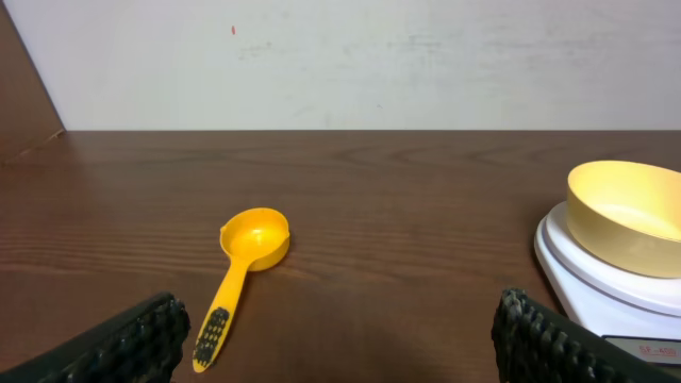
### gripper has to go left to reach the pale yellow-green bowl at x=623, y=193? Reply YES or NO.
NO

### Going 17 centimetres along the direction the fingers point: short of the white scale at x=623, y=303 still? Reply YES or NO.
NO

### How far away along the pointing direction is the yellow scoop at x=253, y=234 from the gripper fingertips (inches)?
8.8

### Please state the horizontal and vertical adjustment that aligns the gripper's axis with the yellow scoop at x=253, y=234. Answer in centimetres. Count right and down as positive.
(-9.0, +12.0)

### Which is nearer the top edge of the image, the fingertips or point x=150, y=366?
the fingertips

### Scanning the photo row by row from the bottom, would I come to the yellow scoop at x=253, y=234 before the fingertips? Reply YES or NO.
NO

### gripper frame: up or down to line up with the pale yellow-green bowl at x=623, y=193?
down

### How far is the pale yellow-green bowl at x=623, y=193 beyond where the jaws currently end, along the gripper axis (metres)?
0.215

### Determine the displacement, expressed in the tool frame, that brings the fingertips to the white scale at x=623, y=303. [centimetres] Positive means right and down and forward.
(+21.0, +11.5, +12.3)

